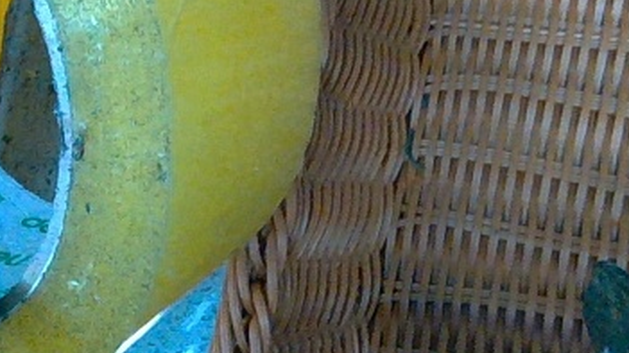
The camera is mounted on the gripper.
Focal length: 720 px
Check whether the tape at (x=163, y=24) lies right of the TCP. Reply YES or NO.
NO.
